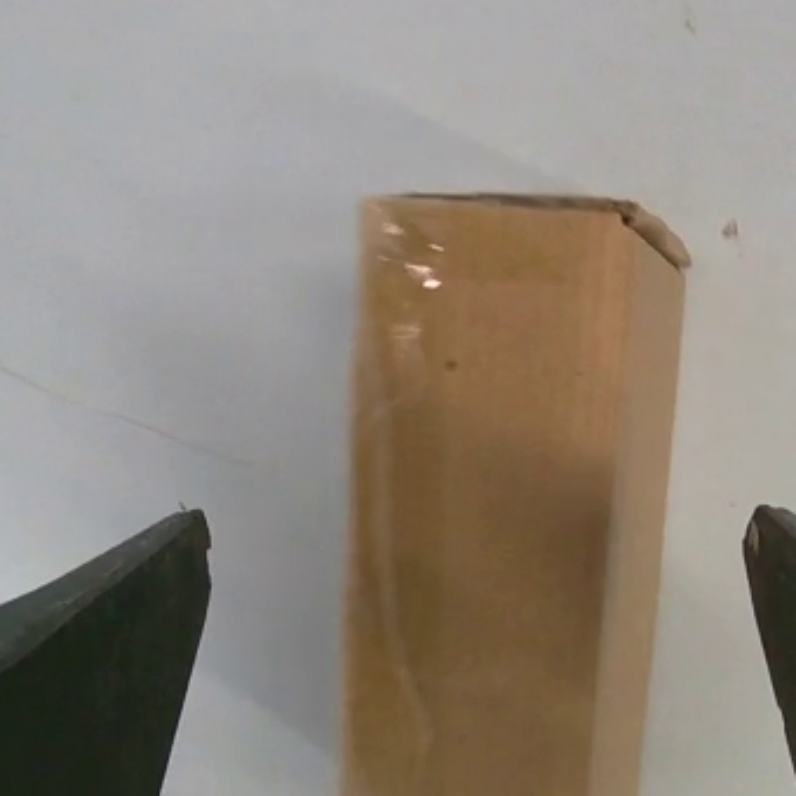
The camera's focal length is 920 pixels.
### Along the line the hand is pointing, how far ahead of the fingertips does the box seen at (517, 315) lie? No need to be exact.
3 cm.

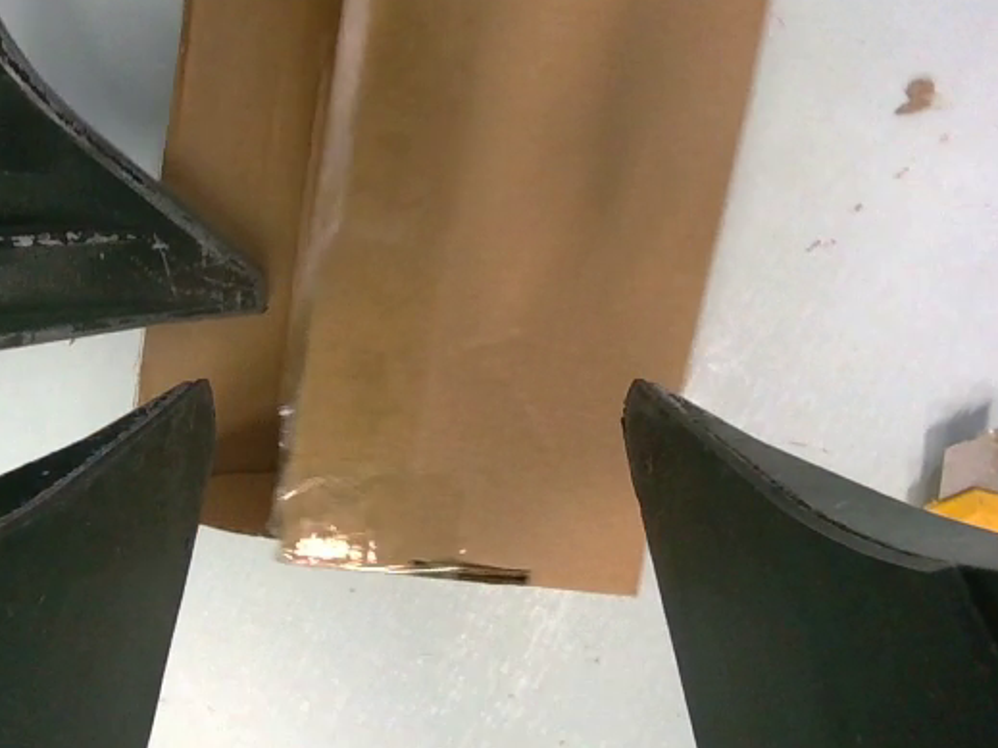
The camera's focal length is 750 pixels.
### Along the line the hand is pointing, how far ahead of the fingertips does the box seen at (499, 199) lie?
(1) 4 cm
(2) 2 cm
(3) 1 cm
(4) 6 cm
4

